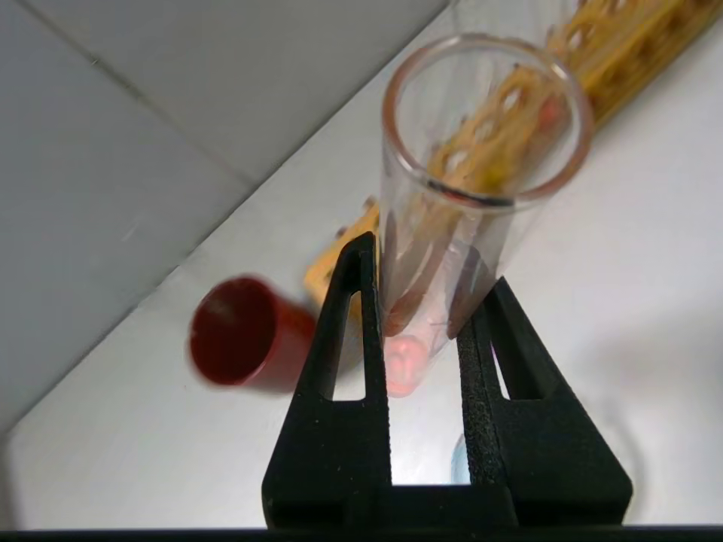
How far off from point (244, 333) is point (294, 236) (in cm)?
11.6

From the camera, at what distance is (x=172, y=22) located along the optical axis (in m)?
0.365

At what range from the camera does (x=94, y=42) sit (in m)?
0.347

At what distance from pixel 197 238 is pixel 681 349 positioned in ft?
1.456

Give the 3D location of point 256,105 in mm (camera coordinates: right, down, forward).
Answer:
(-97, -154, 449)

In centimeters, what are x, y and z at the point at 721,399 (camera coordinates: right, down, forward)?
(21.6, 7.7, 28.3)

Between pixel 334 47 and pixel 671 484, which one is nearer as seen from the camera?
pixel 671 484

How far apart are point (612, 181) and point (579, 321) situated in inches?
4.35

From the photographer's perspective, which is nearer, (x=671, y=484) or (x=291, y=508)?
(x=291, y=508)

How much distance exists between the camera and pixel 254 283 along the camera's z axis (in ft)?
1.191

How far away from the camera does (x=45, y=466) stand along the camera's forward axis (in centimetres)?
51.1

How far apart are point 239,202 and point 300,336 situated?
220 millimetres

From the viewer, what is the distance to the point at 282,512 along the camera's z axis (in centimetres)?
7.0

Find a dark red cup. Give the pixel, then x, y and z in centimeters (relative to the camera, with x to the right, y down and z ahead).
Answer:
(244, 332), at (-9.4, 5.0, 39.7)

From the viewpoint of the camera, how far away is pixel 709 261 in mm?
311

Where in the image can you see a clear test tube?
(454,226)

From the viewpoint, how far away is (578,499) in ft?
0.214

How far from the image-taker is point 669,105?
0.358 meters

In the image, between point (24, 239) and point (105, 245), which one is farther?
point (105, 245)
